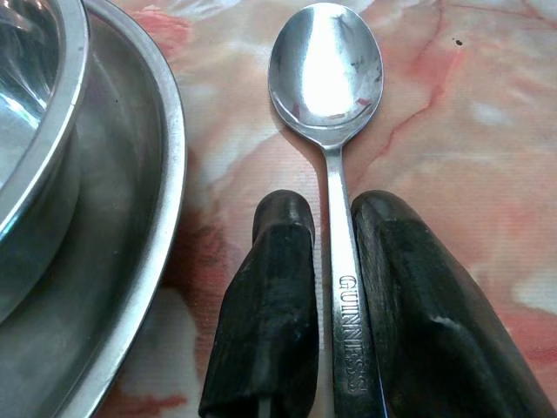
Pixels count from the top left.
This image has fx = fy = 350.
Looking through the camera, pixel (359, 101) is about 0.125 m away.
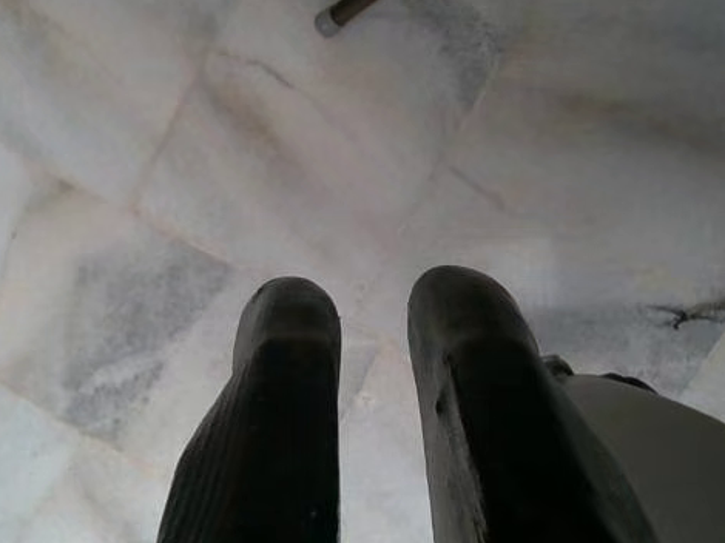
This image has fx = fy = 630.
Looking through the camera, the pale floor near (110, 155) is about 0.677 m away.
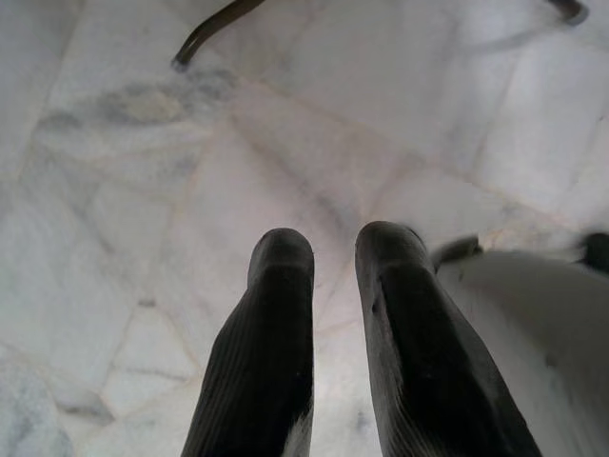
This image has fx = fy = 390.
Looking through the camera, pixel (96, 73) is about 0.685 m away.
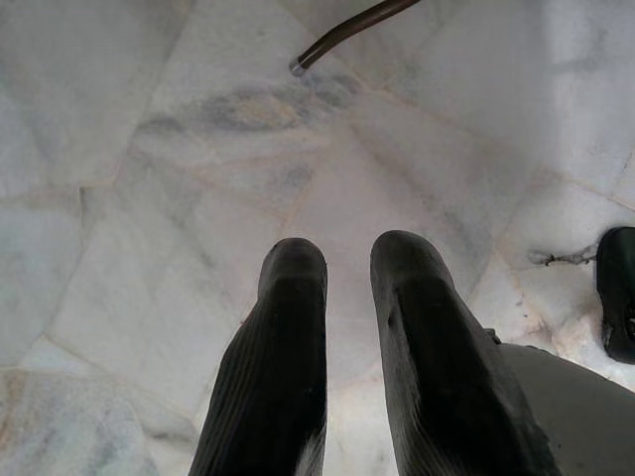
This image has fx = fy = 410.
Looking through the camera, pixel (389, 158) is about 0.623 m away.
